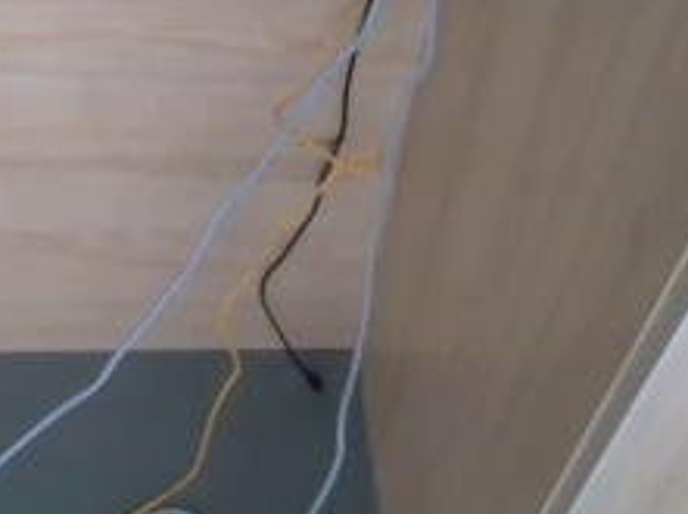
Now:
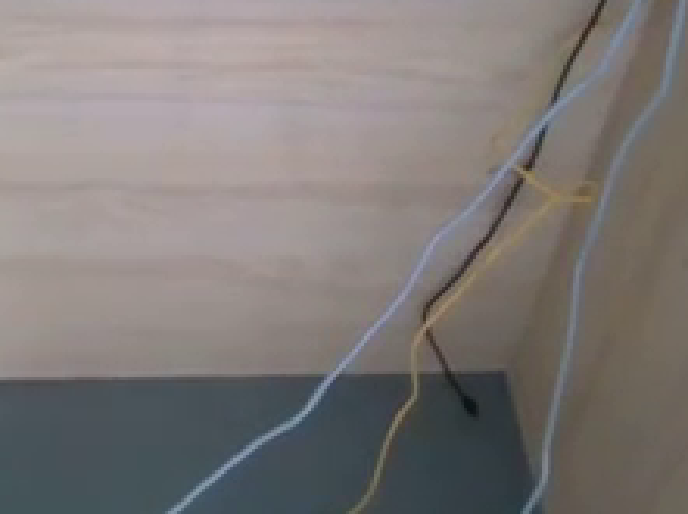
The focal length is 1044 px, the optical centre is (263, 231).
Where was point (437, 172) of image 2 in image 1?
[248, 145]
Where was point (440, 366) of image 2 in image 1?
[280, 342]
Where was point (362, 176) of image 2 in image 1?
[172, 148]
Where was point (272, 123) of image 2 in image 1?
[72, 94]
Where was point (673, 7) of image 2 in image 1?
out of view
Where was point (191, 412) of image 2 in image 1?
[33, 385]
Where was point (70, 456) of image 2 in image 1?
out of view
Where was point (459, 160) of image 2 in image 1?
[267, 133]
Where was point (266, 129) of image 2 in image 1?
[67, 100]
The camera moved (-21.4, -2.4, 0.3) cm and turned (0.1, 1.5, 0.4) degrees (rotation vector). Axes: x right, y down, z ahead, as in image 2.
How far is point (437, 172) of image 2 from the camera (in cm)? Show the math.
Match in image 1: (248, 145)
Lens distortion: small
Without the rotation = (248, 145) rotated by (-0.1, -1.5, -0.4) degrees = (220, 147)
Parallax in x = 220 − 437 = -217 px
Pixels from centre = 220 − 263 = -43 px
Depth = (focal length × move right − pixels from centre × move ahead) ÷ parallax = (1044 × (-21.4) − (-43) × 0.3) ÷ (-217) = (-22341.6 − (-12.9)) ÷ (-217) = -22328.7 ÷ (-217) = 102.9 cm
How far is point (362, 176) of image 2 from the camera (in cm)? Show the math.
Match in image 1: (172, 148)
Lens distortion: small
Without the rotation = (172, 148) rotated by (-0.1, -1.5, -0.4) degrees = (144, 150)
Parallax in x = 144 − 362 = -218 px
Pixels from centre = 144 − 263 = -119 px
Depth = (focal length × move right − pixels from centre × move ahead) ÷ parallax = (1044 × (-21.4) − (-119) × 0.3) ÷ (-218) = (-22341.6 − (-35.7)) ÷ (-218) = -22305.9 ÷ (-218) = 102.3 cm
